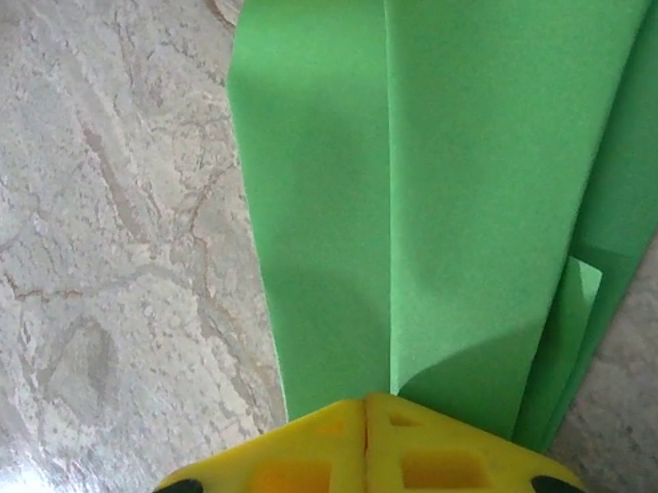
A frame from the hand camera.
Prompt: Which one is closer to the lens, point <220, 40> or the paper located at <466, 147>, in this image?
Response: the paper located at <466, 147>

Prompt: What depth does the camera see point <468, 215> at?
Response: about 84 mm

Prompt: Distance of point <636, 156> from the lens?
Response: about 72 mm

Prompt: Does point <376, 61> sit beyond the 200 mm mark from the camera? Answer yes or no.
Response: no

